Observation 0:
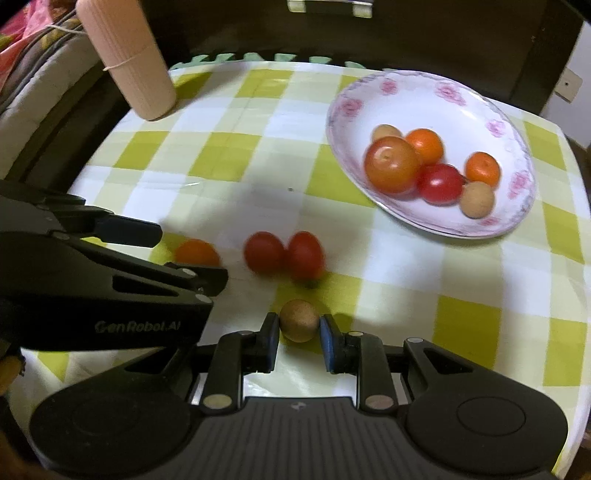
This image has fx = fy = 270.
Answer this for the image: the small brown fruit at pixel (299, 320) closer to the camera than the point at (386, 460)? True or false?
false
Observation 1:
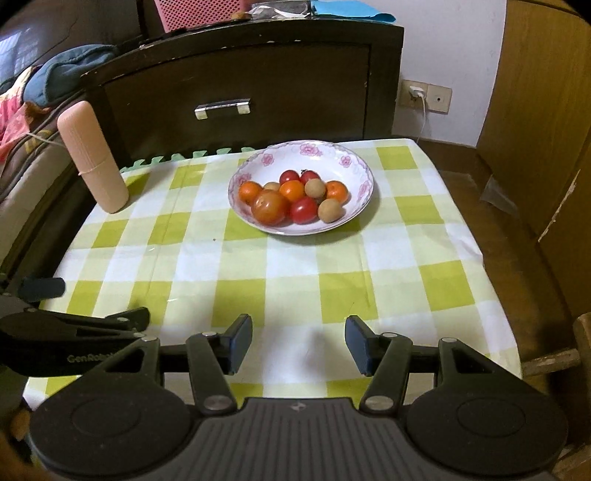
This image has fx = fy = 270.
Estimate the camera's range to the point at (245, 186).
32.4 cm
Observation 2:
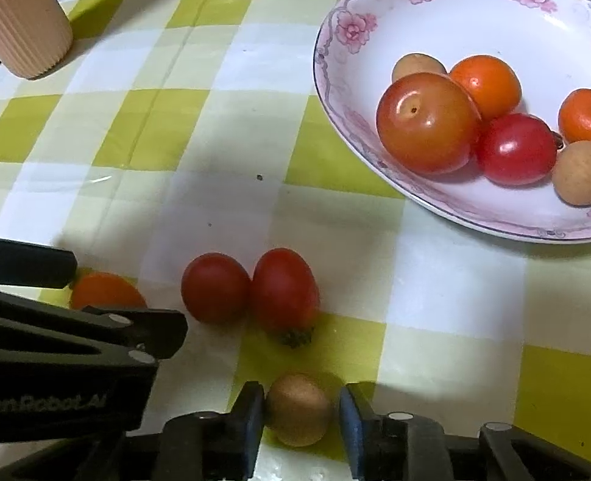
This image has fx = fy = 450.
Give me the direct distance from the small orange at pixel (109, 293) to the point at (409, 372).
12.1 cm
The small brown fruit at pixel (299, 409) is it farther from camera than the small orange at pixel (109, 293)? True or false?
false
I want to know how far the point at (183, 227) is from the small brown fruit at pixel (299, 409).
10.8 cm
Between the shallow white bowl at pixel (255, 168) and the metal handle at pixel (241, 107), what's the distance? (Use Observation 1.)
10.7 cm
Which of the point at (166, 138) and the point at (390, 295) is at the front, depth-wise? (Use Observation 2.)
the point at (390, 295)
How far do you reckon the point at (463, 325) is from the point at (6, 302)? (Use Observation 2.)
15.6 cm
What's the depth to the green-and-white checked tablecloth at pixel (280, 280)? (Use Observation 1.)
29.1 cm
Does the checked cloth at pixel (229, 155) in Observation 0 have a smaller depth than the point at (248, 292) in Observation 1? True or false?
true
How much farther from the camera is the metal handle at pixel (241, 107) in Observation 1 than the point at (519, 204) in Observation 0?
21.6 cm
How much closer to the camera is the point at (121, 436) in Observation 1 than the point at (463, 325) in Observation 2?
13.0 cm
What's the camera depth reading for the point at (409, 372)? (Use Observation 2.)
16.4 cm
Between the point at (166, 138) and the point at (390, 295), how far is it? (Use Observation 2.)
14.1 cm
